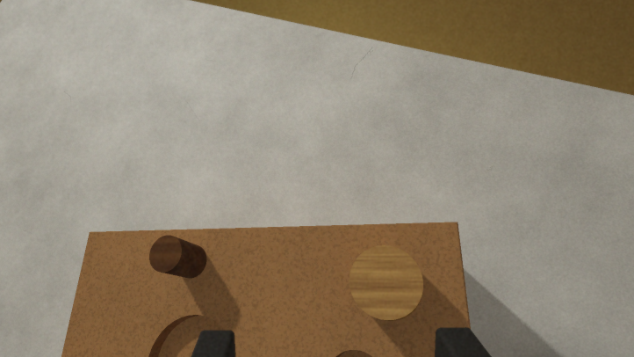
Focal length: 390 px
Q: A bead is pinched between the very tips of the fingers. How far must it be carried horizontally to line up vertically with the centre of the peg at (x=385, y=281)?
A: Approximately 0.026 m
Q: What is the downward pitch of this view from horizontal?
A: Approximately 66 deg
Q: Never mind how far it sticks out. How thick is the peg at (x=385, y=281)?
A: Approximately 0.023 m
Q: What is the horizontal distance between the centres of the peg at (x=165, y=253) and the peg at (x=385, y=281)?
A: Approximately 0.081 m
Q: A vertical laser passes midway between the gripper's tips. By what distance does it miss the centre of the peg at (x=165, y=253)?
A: Approximately 0.075 m
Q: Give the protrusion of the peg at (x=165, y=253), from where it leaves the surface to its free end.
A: Approximately 0.020 m
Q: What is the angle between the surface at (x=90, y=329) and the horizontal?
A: Approximately 0 deg
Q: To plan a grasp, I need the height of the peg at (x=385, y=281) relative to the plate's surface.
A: Approximately 0.014 m
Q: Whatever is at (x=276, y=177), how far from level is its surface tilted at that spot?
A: Approximately 0 deg
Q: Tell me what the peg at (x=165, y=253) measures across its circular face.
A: Approximately 0.014 m
